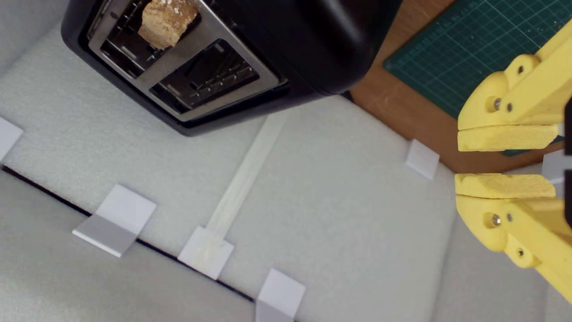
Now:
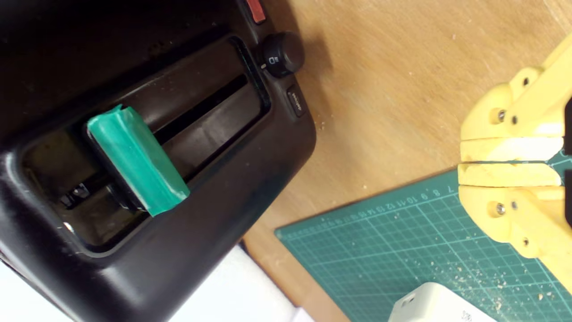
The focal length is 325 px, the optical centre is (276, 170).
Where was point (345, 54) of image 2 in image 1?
out of view
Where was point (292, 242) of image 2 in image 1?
[403, 67]
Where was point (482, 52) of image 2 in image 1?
out of view
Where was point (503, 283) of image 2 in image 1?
out of view
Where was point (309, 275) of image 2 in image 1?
[422, 98]
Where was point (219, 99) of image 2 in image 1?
out of view
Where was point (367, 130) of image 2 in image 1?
out of view
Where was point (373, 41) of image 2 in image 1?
out of view
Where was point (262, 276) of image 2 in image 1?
[372, 119]
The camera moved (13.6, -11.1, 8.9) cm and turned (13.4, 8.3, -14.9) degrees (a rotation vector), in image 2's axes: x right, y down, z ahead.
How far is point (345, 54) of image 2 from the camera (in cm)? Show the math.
Same point in image 1: out of view, so can't triangulate
Depth: about 33.1 cm
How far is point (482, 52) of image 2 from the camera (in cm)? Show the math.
Same point in image 1: out of view, so can't triangulate
Depth: about 26.5 cm
